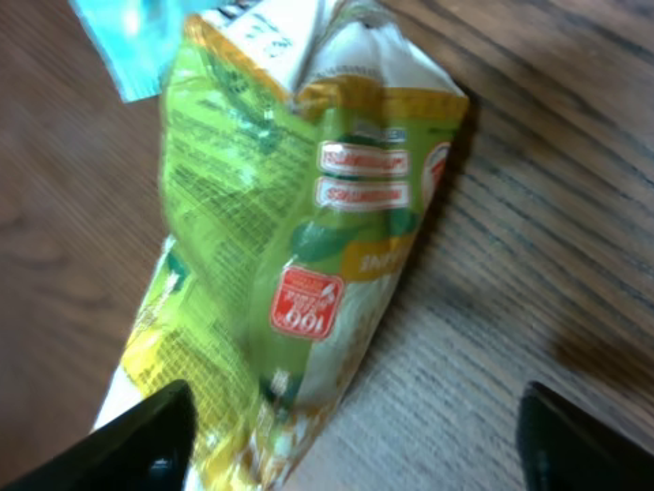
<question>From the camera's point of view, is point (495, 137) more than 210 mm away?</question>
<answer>no</answer>
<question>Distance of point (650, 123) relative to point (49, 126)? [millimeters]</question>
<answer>210 mm</answer>
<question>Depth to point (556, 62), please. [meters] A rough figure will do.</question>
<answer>0.10 m</answer>
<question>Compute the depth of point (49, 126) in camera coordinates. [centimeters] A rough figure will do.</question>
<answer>19 cm</answer>
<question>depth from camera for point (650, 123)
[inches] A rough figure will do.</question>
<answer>4 in</answer>
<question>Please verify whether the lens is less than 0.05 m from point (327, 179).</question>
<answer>no</answer>
